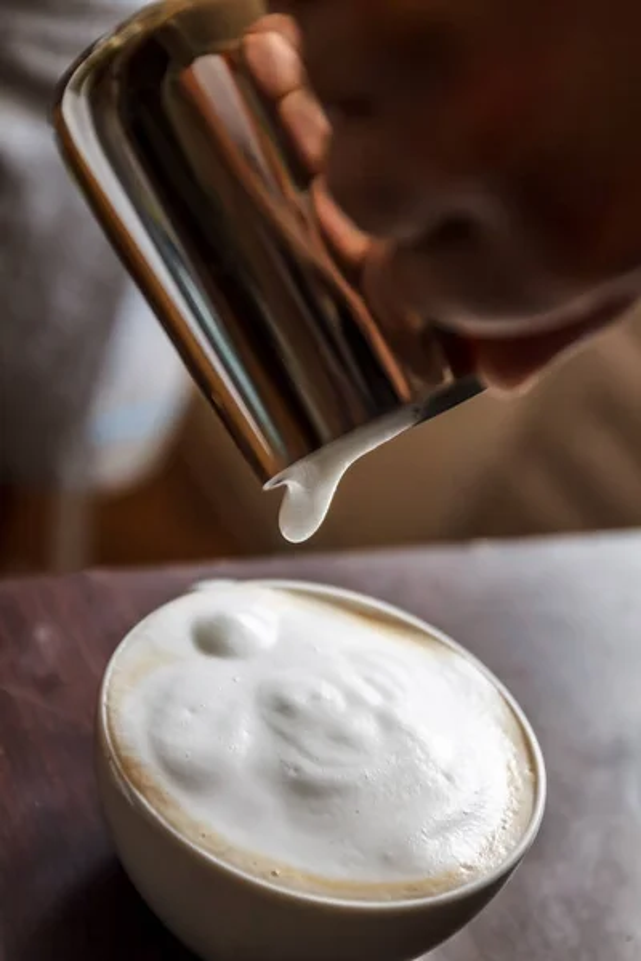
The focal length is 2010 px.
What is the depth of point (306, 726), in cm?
46.2
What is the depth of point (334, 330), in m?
0.404
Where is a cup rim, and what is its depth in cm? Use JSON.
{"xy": [306, 894], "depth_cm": 42.0}
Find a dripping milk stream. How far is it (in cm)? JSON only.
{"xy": [329, 474], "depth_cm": 44.0}
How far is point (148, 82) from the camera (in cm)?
39.6
